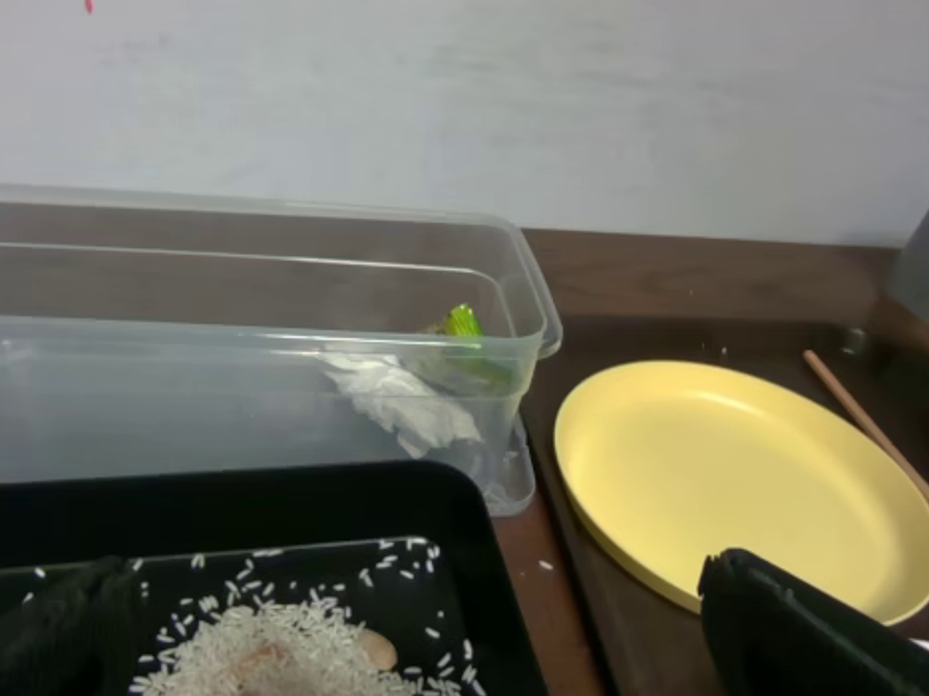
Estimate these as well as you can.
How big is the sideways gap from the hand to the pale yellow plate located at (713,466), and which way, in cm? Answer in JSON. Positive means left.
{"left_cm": -16.0}

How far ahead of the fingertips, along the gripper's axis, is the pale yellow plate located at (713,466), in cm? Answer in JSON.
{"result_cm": 21.9}

